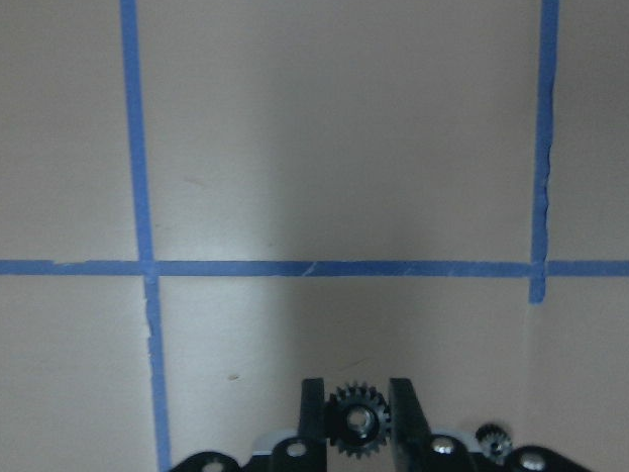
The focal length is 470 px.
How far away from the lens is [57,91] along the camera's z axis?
0.293m

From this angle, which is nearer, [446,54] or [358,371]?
[446,54]

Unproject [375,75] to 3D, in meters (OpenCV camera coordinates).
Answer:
(0.036, -0.095, 0.277)

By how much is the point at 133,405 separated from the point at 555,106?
32.6cm

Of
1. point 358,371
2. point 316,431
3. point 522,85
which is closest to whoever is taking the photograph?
point 316,431

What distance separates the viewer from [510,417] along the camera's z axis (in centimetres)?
29.6

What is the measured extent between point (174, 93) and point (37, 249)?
0.446ft

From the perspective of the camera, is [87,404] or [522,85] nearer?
[522,85]

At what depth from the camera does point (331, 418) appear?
0.443 feet

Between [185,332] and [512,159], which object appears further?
[185,332]

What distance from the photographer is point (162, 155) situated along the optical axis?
11.54 inches

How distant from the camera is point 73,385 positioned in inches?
12.49

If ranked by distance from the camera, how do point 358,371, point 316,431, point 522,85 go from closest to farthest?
point 316,431 < point 522,85 < point 358,371

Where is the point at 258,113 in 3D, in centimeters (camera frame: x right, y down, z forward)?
(-3.4, -7.4, 28.5)

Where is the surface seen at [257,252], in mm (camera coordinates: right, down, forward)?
(-36, 10, 296)

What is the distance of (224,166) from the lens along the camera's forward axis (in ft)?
0.954

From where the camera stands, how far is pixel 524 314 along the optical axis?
0.941 feet

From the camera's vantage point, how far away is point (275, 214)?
0.292m

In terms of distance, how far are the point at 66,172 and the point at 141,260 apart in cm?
7.3

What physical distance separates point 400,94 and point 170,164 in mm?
147

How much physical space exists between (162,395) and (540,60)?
315 mm

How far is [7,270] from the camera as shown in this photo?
0.311 meters

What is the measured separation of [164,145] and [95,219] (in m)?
0.066
